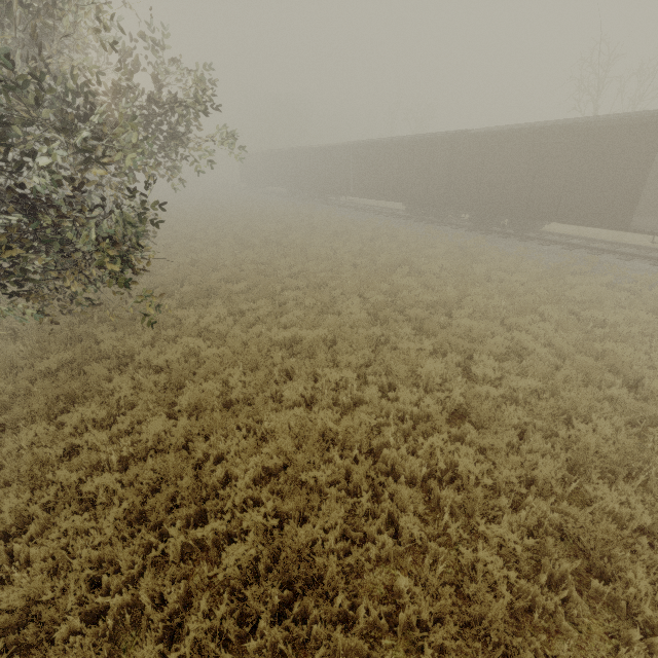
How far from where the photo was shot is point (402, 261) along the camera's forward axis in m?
14.3

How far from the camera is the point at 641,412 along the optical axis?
6.09 metres

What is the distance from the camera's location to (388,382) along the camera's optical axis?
24.3 feet

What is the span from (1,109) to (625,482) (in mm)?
11683

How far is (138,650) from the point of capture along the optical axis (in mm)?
3367

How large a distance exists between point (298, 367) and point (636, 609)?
6.27 metres

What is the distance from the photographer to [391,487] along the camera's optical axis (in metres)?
4.77

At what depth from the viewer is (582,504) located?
4895 millimetres

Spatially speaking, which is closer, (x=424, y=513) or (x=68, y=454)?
(x=424, y=513)

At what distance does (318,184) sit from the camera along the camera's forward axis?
2992 centimetres

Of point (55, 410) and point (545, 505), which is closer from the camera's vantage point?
point (545, 505)

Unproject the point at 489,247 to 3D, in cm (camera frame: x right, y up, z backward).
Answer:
(775, 394, -1584)

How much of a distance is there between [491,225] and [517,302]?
29.3ft

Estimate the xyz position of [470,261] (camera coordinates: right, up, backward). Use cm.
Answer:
(620, 296, -1444)

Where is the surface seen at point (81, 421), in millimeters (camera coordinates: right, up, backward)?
(-4762, -1772, -6336)

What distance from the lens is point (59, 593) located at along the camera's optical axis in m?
3.80

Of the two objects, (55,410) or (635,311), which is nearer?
(55,410)

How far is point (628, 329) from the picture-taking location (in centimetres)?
844

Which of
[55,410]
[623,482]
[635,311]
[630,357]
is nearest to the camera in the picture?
[623,482]

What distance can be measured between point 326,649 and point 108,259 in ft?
20.9

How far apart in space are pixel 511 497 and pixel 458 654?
7.50ft

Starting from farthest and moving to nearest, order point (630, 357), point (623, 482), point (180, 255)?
1. point (180, 255)
2. point (630, 357)
3. point (623, 482)

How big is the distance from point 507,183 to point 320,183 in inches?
709
